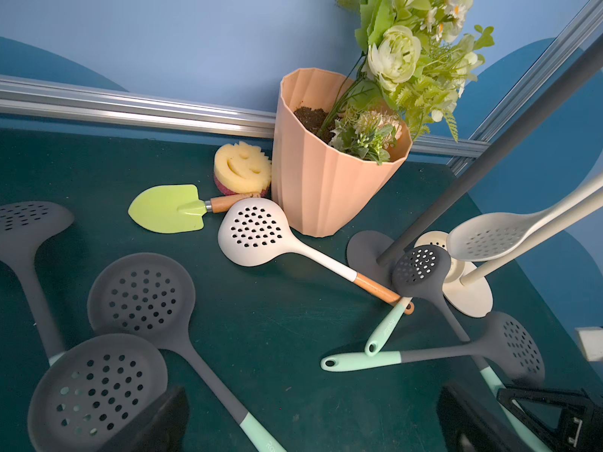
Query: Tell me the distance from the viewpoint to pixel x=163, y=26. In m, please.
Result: 0.356 metres
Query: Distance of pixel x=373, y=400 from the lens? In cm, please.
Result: 32.2 centimetres
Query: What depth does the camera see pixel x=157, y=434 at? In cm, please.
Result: 6.7 centimetres
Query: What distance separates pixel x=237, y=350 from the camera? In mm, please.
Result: 311 millimetres
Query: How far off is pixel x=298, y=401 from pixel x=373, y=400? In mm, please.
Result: 105 millimetres
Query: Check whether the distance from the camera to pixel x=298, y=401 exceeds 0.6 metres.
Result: No
